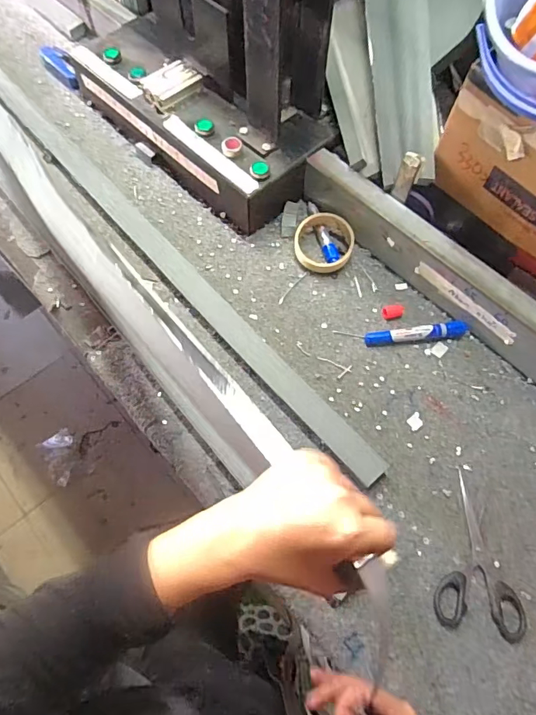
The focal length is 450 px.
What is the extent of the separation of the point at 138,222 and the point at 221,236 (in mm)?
127

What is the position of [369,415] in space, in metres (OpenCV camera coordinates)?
(0.130, 0.075, 0.585)

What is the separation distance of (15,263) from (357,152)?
536 mm

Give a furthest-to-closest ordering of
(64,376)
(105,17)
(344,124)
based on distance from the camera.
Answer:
(64,376) > (105,17) > (344,124)

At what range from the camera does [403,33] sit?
60.6cm

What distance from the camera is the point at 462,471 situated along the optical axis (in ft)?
1.818

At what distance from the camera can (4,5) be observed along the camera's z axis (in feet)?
3.079

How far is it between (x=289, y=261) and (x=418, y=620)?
0.486 m

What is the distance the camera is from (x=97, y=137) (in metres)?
0.792

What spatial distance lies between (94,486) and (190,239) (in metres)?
1.048

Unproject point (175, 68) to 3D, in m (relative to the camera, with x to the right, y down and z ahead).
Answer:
(-0.145, -0.453, 0.706)

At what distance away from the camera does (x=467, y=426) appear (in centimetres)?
57.9

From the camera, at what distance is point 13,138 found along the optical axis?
2.236 ft

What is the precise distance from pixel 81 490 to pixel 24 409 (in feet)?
1.207

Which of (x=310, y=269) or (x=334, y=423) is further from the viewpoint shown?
(x=310, y=269)

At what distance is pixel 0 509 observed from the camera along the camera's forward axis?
4.667 feet

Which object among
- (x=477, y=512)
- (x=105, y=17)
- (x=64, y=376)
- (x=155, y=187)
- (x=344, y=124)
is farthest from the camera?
(x=64, y=376)

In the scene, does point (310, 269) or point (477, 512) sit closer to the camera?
point (477, 512)

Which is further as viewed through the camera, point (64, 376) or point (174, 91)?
point (64, 376)

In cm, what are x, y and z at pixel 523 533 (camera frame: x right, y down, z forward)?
(29.2, 20.2, 52.4)

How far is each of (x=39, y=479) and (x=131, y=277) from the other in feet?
4.034

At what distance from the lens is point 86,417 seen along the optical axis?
5.007 feet

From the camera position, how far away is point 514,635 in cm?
47.8
